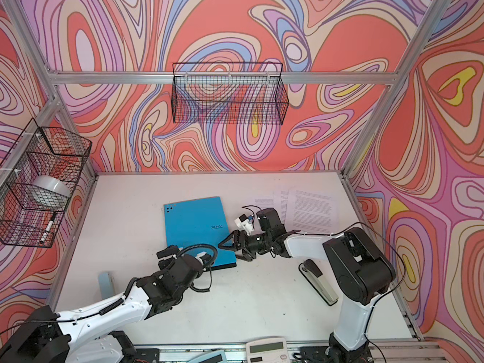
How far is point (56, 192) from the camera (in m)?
0.712
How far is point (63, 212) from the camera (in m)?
0.772
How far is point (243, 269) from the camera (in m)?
0.924
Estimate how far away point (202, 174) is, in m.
1.280
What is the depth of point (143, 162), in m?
1.234
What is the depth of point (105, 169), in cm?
125.7
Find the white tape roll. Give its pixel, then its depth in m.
(56, 184), 0.756 m
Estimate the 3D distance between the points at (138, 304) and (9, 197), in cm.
47.1
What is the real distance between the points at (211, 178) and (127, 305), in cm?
82.7
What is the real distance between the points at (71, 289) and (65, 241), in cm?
23.1
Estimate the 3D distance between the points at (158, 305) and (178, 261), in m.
0.110
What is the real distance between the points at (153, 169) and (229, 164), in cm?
36.4
